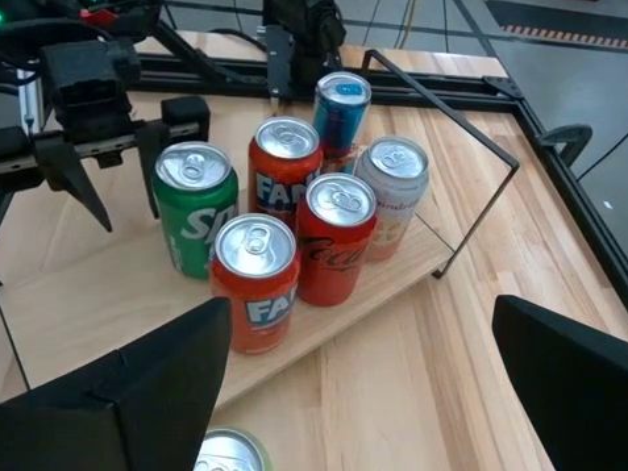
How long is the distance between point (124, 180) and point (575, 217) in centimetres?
61.5

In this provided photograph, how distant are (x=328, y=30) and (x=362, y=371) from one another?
18.04 inches

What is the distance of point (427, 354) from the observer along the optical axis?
0.439m

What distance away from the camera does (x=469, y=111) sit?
72.7 cm

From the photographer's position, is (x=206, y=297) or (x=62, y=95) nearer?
(x=62, y=95)

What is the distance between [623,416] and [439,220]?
1.681ft

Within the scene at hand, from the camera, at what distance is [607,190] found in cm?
198.2

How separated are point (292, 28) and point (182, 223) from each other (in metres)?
0.387

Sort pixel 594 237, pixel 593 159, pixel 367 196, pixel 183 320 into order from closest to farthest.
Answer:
1. pixel 183 320
2. pixel 367 196
3. pixel 594 237
4. pixel 593 159

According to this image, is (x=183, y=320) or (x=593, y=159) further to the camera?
(x=593, y=159)

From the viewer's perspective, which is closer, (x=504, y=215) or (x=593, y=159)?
(x=504, y=215)

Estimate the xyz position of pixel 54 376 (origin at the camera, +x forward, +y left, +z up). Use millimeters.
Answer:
(342, 206, -113)

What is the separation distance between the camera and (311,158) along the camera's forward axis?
0.363m

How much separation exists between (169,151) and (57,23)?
0.146m

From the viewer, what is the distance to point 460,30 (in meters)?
2.860

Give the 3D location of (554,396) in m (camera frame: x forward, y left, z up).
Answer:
(0.081, -0.047, -0.032)

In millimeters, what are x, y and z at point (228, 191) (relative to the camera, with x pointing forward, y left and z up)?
(333, 66, 34)

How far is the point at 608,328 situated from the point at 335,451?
1.180 feet

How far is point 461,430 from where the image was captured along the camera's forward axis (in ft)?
1.295

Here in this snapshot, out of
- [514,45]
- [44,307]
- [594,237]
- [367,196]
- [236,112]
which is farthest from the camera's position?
[514,45]

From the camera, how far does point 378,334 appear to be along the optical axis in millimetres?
446

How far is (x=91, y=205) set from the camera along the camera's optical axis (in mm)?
361

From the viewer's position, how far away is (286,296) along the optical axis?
0.307 m
